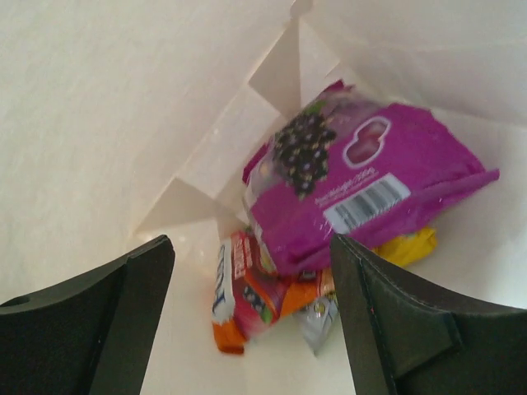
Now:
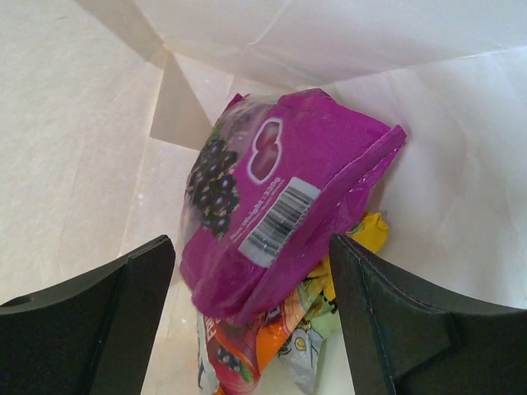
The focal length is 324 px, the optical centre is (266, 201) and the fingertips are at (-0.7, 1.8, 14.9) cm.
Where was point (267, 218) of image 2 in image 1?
[357, 197]
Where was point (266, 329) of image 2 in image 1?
[299, 286]
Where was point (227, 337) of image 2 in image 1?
[257, 280]
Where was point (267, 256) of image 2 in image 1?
[344, 226]
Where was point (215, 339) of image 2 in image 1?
[243, 278]
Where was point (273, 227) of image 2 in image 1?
[360, 206]
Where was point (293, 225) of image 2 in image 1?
[377, 211]
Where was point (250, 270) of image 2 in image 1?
[326, 232]
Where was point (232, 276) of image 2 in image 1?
[308, 232]
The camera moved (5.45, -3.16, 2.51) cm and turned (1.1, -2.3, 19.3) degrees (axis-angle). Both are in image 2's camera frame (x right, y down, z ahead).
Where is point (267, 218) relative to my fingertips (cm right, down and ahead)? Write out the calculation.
Match in image 1: (357, 197)
Lens distortion: small
Corrected for the turn = (357, 197) rotated by (-1.1, 2.3, -19.3) degrees = (365, 171)
Parallax in x = 365 - 267 = 98 px
Pixels from centre = 365 - 266 = 99 px
Depth = (focal length * move right - pixels from centre * move ahead) / parallax = (324 * 5.45 - 99 * 2.51) / 98 = (1765.8 - 248.49) / 98 = 1517.31 / 98 = 15.5 cm
Right of the camera = (x - centre x) * depth / focal length = (267 - 266) * 15.5 / 324 = 0.0 cm
Down from the camera = (y - centre y) * depth / focal length = (218 - 201) * 15.5 / 324 = 0.8 cm
Offset = (right, down, depth) - fingertips = (0.0, 0.8, 15.5) - (-0.7, 1.8, 14.9) = (0.7, -1.0, 0.6) cm
Would closing now pinch that exact spot? maybe
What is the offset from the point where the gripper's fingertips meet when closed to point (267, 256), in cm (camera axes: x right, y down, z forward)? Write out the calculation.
Match in image 1: (344, 226)
Lens distortion: small
Corrected for the turn = (344, 226) rotated by (-1.1, 2.3, -19.3) degrees = (363, 203)
Parallax in x = 363 - 267 = 96 px
Pixels from centre = 363 - 266 = 97 px
Depth = (focal length * move right - pixels from centre * move ahead) / parallax = (324 * 5.45 - 97 * 2.51) / 96 = (1765.8 - 243.47) / 96 = 1522.33 / 96 = 15.9 cm
Right of the camera = (x - centre x) * depth / focal length = (267 - 266) * 15.9 / 324 = 0.0 cm
Down from the camera = (y - centre y) * depth / focal length = (256 - 201) * 15.9 / 324 = 2.7 cm
Offset = (right, down, depth) - fingertips = (0.0, 2.7, 15.9) - (-0.7, 1.8, 14.9) = (0.7, 0.9, 1.0) cm
Would closing now pinch that exact spot? maybe
